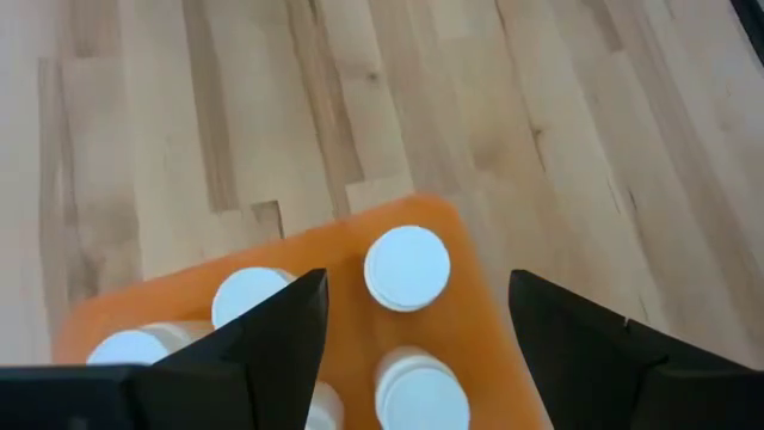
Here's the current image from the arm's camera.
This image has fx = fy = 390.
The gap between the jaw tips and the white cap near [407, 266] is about 2.4 in.
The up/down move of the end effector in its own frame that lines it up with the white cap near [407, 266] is 0.9 in down.
